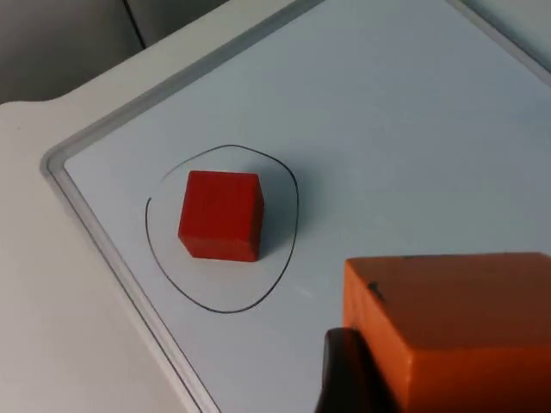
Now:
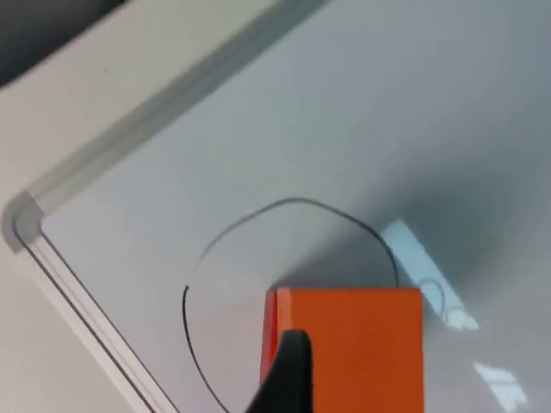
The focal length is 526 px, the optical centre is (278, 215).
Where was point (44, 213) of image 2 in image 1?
[67, 156]
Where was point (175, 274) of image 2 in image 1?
[144, 191]
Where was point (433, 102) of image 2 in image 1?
[330, 81]
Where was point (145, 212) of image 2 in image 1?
[129, 153]
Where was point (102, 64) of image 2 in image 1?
[113, 70]
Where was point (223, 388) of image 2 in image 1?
[169, 266]
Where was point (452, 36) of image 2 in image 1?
[344, 41]
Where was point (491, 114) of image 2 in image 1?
[372, 87]
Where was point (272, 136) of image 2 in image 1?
[217, 106]
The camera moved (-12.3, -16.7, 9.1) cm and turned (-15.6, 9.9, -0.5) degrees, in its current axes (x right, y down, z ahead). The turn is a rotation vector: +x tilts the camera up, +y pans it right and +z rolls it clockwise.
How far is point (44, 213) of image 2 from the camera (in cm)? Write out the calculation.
Same point in image 1: (67, 156)
Lens distortion: small
With the camera's turn undone = (67, 156) rotated by (15.6, -9.9, 0.5) degrees = (-69, -14)
Parallax in y = -14 − 213 = -227 px
Pixels from centre = -14 − 215 = -229 px
Depth = (focal length × move down − pixels from centre × move ahead) / parallax = (526 × (-16.7) − (-229) × 9.1) / (-227) = (-8784.2 − (-2083.9)) / (-227) = -6700.3 / (-227) = 29.5 cm
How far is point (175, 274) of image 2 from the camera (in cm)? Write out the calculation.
Same point in image 1: (144, 191)
Lens distortion: small
With the camera's turn undone = (144, 191) rotated by (15.6, -9.9, 0.5) degrees = (32, 33)
Parallax in y = 33 − 274 = -241 px
Pixels from centre = 33 − 215 = -182 px
Depth = (focal length × move down − pixels from centre × move ahead) / parallax = (526 × (-16.7) − (-182) × 9.1) / (-241) = (-8784.2 − (-1656.2)) / (-241) = -7128 / (-241) = 29.6 cm
